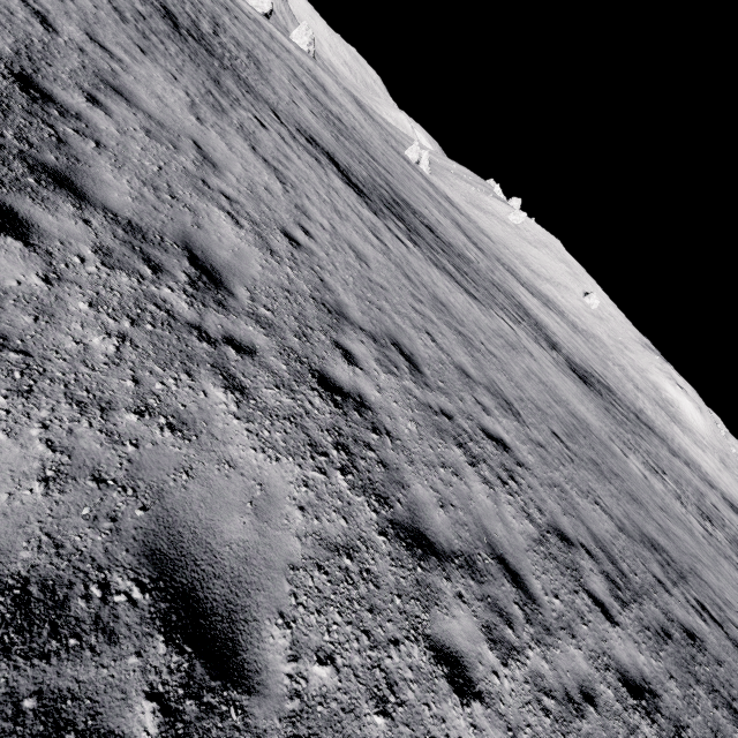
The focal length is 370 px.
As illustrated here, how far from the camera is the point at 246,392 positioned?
3.96 meters

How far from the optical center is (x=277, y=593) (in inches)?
110

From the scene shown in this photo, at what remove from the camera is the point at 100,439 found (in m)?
2.69

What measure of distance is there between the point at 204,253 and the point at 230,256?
45cm

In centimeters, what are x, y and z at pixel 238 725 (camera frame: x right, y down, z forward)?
(-76, 209, 216)

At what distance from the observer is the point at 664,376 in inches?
2699

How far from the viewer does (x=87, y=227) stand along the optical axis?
400 cm

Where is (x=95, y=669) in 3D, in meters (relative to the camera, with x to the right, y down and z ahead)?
(-1.44, 1.58, 1.94)

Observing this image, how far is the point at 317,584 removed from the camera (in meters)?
3.06

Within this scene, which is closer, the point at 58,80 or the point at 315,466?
the point at 315,466

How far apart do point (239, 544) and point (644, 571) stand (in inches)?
378

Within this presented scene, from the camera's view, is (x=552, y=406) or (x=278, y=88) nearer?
(x=552, y=406)

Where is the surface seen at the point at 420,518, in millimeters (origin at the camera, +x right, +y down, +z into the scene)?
(621, 1808, 4469)

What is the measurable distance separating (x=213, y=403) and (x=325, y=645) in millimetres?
2259

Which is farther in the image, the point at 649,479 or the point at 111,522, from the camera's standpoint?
the point at 649,479

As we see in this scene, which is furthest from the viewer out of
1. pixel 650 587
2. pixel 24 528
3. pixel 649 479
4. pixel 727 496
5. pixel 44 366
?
pixel 727 496

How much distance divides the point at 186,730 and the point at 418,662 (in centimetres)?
193

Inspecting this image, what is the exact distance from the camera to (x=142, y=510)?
255 cm

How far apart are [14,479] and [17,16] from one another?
8435 mm

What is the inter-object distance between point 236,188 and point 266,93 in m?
14.2

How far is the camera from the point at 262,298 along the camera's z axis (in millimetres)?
5418

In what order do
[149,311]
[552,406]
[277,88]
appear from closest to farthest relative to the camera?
[149,311] < [552,406] < [277,88]

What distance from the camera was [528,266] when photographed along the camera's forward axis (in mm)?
66062
